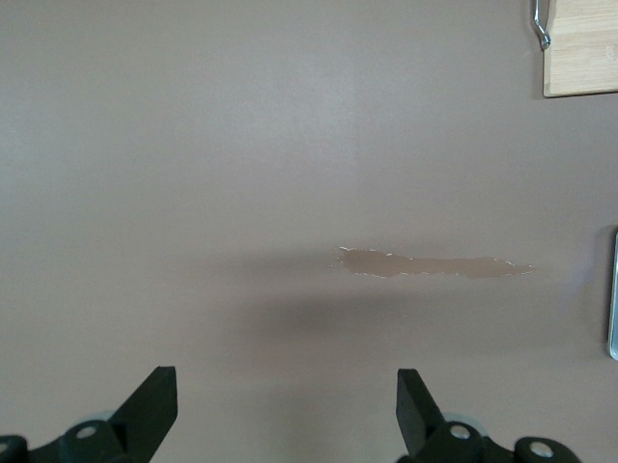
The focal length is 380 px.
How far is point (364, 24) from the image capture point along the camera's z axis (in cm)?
49.5

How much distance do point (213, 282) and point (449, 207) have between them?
1.189 feet

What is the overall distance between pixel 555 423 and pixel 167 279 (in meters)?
0.645

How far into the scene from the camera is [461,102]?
0.508 metres

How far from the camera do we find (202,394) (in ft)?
1.955

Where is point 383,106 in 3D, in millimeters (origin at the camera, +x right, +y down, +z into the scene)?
(99, -177, 513)

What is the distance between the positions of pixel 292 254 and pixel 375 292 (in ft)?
0.447

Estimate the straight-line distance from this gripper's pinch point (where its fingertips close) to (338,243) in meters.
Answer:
0.389

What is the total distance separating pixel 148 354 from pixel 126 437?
0.530m

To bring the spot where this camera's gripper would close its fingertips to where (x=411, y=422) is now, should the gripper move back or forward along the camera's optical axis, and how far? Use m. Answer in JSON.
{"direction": "back", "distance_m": 0.036}

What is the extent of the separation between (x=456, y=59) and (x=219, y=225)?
1.312 ft

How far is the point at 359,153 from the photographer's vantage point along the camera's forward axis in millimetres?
525

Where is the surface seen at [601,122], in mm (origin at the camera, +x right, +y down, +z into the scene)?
(395, -154, 506)

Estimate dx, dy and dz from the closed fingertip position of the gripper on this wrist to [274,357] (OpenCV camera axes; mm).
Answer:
(-48, 127, 416)

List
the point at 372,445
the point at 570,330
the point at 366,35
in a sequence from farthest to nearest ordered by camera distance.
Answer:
1. the point at 372,445
2. the point at 570,330
3. the point at 366,35

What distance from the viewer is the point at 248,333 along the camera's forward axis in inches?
22.66

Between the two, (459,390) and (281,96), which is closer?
(281,96)

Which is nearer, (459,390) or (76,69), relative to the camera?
(76,69)

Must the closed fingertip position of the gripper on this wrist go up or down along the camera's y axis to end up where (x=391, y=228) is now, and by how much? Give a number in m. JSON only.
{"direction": "up", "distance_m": 0.073}

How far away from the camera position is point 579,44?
0.486m

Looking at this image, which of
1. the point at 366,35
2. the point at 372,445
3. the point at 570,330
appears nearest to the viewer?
the point at 366,35

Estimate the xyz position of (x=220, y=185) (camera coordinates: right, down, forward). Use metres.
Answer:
(-0.131, -0.072, 0.539)

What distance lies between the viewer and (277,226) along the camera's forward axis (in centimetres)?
54.6

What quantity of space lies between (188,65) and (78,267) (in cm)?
34.4

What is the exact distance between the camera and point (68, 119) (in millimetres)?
529

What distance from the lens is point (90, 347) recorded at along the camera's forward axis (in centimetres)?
58.9

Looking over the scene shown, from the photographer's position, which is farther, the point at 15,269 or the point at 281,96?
the point at 15,269
